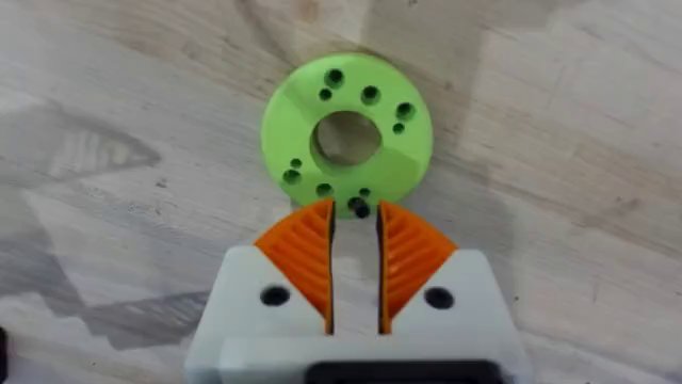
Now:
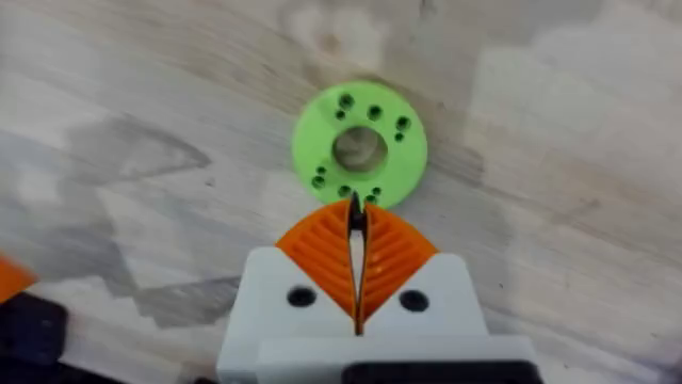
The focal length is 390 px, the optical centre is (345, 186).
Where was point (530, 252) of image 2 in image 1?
[551, 260]
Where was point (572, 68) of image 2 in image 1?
[620, 35]
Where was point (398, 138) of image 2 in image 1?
[394, 127]
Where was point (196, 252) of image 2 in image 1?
[152, 264]
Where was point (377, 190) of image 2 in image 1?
[366, 191]
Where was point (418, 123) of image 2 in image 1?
[423, 108]
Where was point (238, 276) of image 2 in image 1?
[204, 292]
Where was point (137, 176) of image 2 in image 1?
[71, 176]
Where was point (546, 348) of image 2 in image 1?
[563, 365]
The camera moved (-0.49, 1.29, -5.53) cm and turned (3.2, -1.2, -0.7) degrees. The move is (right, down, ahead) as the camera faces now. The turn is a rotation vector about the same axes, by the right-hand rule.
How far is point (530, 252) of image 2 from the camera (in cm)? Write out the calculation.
Same point in image 1: (551, 260)
Lens distortion: small
With the camera's turn undone = (551, 260) rotated by (-3.2, 1.2, 0.7) degrees = (563, 286)
Shift in y = 286 - 252 = 34 px
Pixels from centre = 286 - 186 = 100 px
Depth = (focal length * move down - pixels from centre * move ahead) / shift = (390 * 1.29 - 100 * (-5.53)) / 34 = (503.1 - (-553)) / 34 = 1056.1 / 34 = 31.1 cm
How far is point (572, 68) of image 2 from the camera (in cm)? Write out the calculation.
Same point in image 1: (620, 35)
Lens distortion: small
With the camera's turn undone = (620, 35) rotated by (-3.2, 1.2, 0.7) degrees = (629, 61)
Shift in x = 629 - 572 = 57 px
Pixels from centre = 629 - 345 = 284 px
Depth = (focal length * move right - pixels from centre * move ahead) / shift = (390 * (-0.49) - 284 * (-5.53)) / 57 = (-191.1 - (-1570.52)) / 57 = 1379.42 / 57 = 24.2 cm
